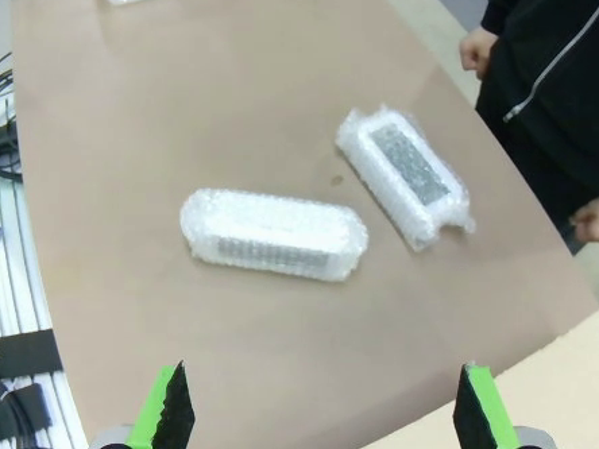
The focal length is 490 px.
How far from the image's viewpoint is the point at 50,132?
574mm

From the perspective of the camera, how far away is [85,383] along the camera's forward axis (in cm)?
44.2

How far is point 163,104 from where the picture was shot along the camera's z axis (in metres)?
0.61

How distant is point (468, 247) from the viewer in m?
0.55

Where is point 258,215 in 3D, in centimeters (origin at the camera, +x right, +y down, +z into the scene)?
(-3.8, -0.9, 45.6)

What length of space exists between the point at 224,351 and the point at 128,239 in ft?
0.54

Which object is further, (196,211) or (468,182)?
(468,182)

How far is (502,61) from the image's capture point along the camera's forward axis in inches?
28.13

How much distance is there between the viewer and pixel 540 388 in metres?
0.36

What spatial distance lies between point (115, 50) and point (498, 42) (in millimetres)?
607

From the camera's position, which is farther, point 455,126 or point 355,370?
point 455,126

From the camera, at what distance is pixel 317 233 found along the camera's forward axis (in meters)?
0.45

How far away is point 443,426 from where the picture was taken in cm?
33.7

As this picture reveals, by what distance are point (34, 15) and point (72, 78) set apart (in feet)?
0.64

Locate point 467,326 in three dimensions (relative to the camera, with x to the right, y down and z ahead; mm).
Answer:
(183, 111, 504)

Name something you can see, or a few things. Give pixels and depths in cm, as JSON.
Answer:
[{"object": "counter", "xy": [203, 77], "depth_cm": 63.2}]

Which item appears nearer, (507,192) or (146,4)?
(507,192)

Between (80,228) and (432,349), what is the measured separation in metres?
0.41
